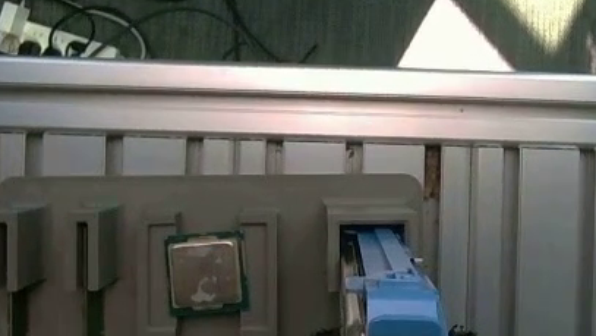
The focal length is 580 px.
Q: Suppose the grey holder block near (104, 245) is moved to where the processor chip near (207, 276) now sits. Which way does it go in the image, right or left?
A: right
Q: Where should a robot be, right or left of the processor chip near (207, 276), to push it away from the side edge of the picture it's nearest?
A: left
